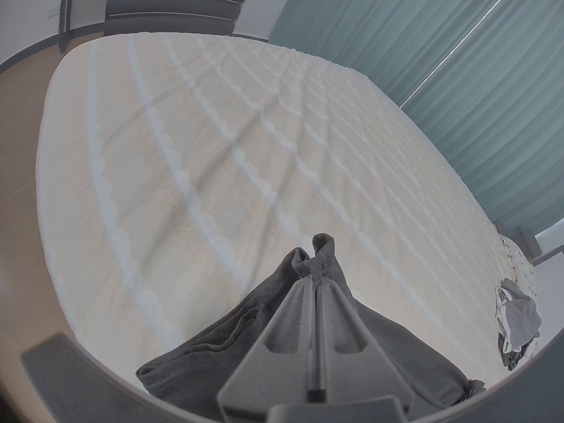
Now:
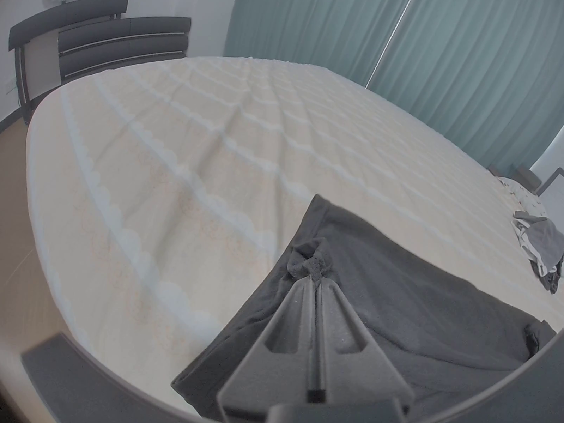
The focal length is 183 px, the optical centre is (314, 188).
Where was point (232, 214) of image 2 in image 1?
[218, 238]
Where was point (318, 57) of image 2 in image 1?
[362, 63]
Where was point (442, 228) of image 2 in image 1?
[420, 289]
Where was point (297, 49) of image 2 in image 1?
[345, 49]
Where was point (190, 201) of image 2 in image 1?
[182, 216]
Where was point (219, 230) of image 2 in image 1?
[202, 253]
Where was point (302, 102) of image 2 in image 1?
[328, 117]
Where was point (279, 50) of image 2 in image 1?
[326, 44]
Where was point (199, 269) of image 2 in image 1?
[177, 285]
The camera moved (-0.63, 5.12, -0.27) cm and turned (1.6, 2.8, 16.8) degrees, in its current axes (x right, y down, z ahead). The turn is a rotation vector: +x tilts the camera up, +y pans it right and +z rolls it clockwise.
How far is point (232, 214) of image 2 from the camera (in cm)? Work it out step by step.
Same point in image 1: (218, 238)
Lens distortion: too large to triangulate
Depth ≈ 14.7 cm
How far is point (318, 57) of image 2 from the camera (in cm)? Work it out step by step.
Same point in image 1: (362, 63)
Lens distortion: too large to triangulate
Depth ≈ 142.2 cm
